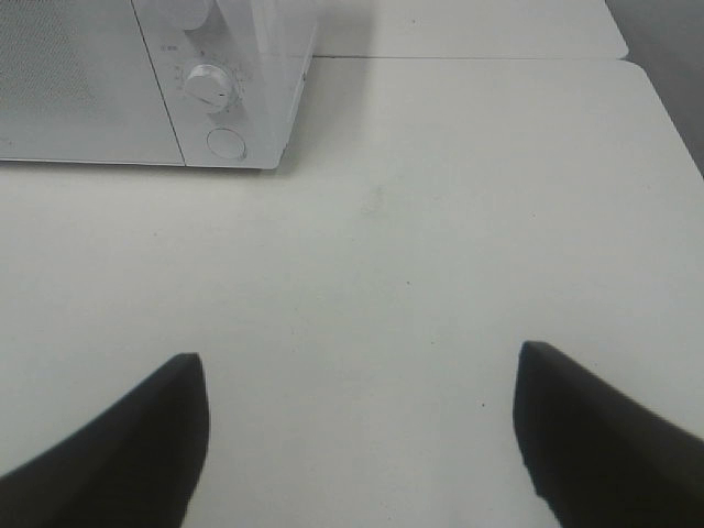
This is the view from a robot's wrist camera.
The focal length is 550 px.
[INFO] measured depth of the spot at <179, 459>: 4.0 inches.
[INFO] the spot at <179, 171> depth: 21.6 inches.
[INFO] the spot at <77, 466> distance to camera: 3.0 inches.
